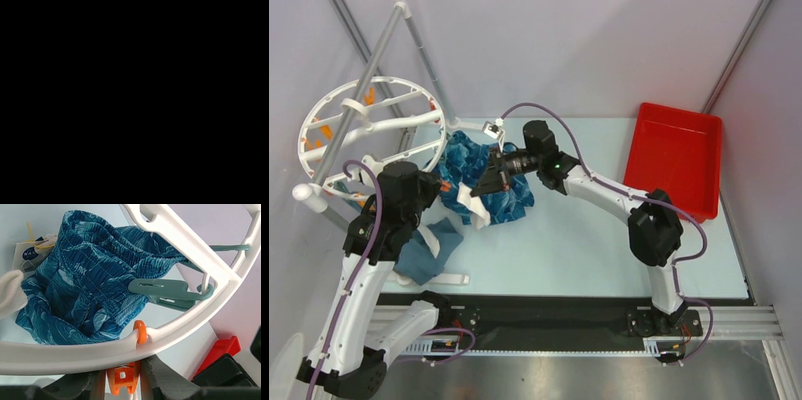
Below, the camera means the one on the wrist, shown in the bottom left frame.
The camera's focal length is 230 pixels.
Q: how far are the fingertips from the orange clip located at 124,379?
around 3.2 cm
